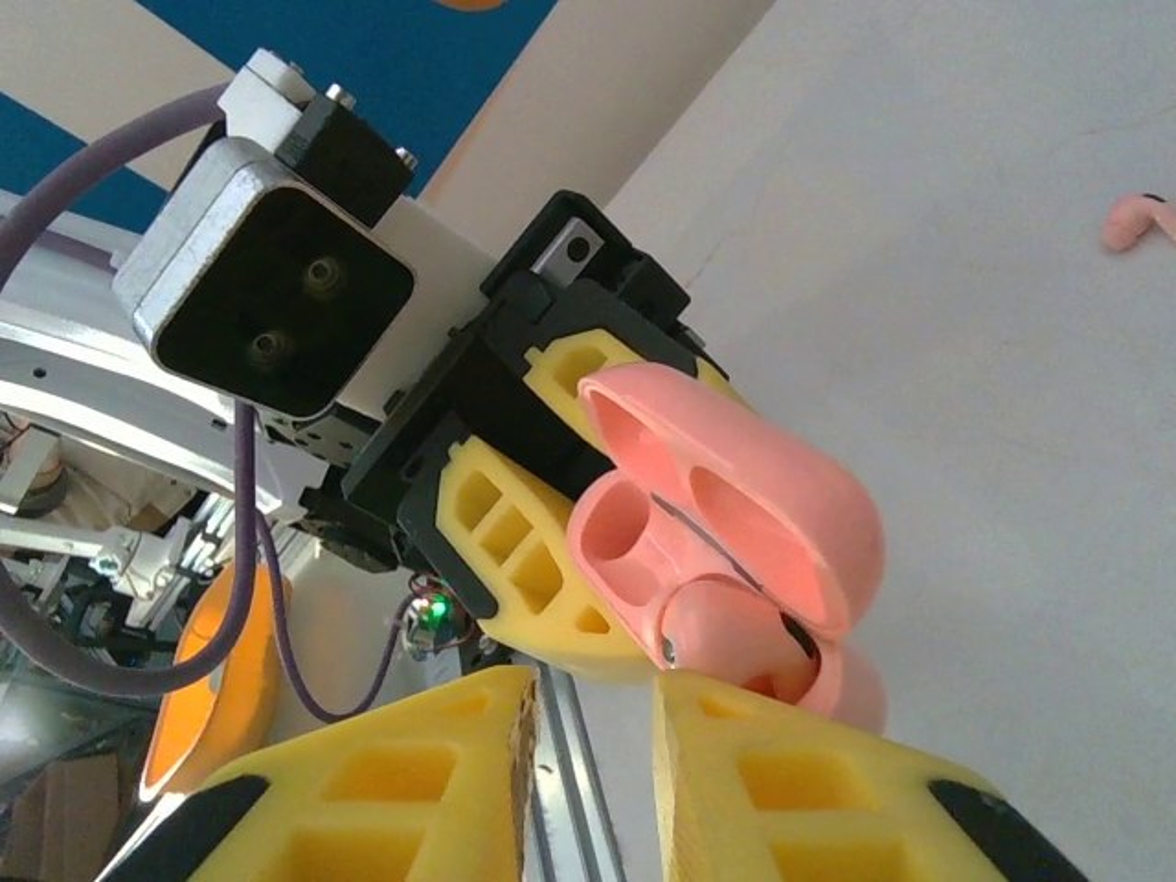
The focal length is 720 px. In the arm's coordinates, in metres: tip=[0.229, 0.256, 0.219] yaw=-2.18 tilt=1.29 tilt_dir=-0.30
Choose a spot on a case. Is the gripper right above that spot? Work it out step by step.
Case: at (735, 487)
Where the gripper would land: below the image
Error right in the image ≈ 0.024 m
Error up in the image ≈ 0.022 m
Image right, in the arm's axes = (cos(yaw), sin(yaw)) = (cos(-2.18), sin(-2.18)) = (-0.572, -0.820)
Image up, in the arm's axes = (-sin(yaw), cos(yaw)) = (0.820, -0.572)
Move = error right · image right + error up · image up = 0.024 · (-0.572, -0.820) + 0.022 · (0.820, -0.572) = (0.004, -0.032) m
Target = tip + move = (0.229, 0.256) + (0.004, -0.032) = (0.233, 0.224) m
Length of the move = √(0.004² + (-0.032)²) = 0.032 m
Lined up (within 0.02 m)? 0.032 ≥ 0.02, so no
